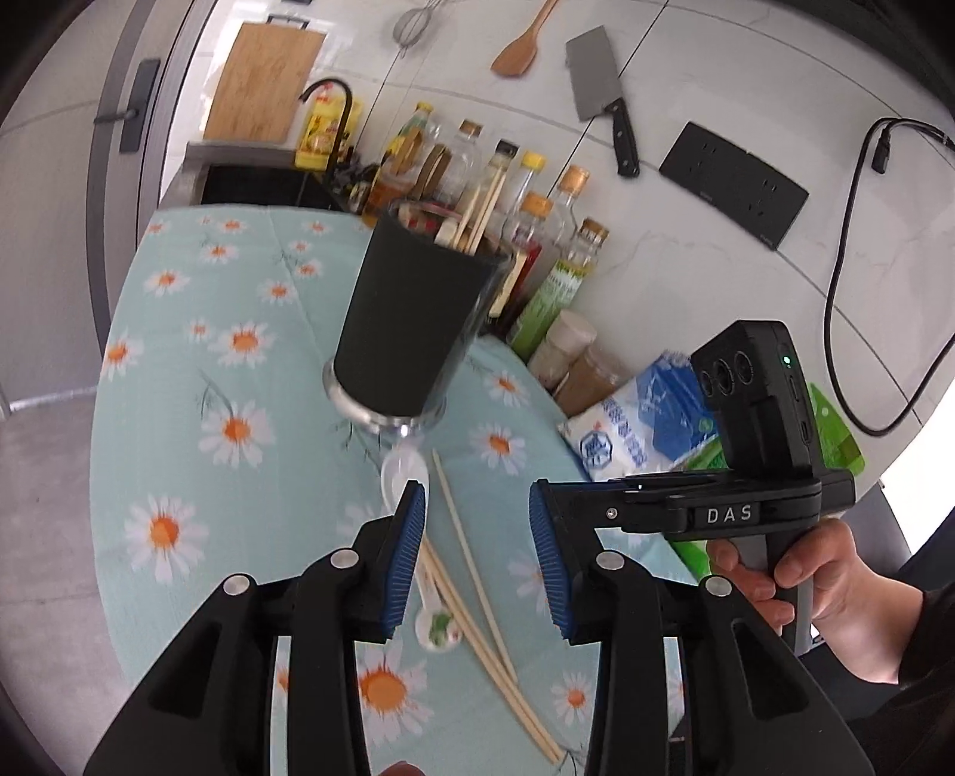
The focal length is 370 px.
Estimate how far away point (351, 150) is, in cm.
82.6
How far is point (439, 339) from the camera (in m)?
0.260
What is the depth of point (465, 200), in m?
0.508
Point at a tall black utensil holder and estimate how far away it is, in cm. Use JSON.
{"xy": [422, 300], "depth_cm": 23.5}
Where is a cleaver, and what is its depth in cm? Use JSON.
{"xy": [601, 95], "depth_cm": 36.5}
